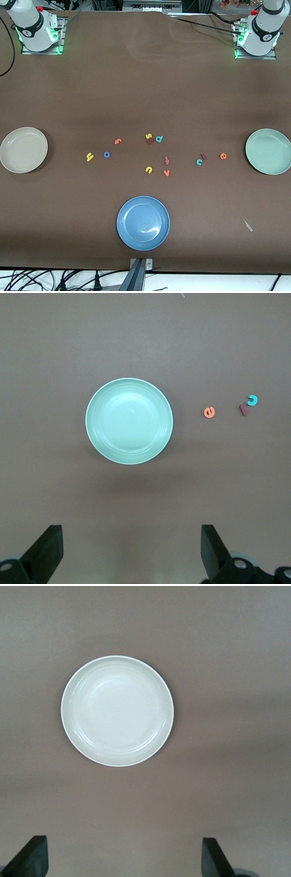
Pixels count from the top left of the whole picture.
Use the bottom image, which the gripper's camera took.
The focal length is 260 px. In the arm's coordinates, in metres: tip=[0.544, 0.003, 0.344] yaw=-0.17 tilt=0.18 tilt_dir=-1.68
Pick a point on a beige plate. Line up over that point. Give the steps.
Beige plate: pixel (118, 710)
Going straight down, the gripper lands at: (134, 725)
Error right in the image ≈ -0.028 m
Error up in the image ≈ 0.028 m
Image right, in the arm's axes = (cos(yaw), sin(yaw)) = (cos(-0.17), sin(-0.17)) = (0.986, -0.169)
Image up, in the arm's axes = (-sin(yaw), cos(yaw)) = (0.169, 0.986)
Move = error right · image right + error up · image up = -0.028 · (0.986, -0.169) + 0.028 · (0.169, 0.986) = (-0.023, 0.032) m
New position = tip + move = (0.544, 0.003) + (-0.023, 0.032) = (0.521, 0.035) m
Distance to move = √((-0.023)² + 0.032²) = 0.039 m
Lined up already (within 0.02 m)? 0.039 ≥ 0.02, so no
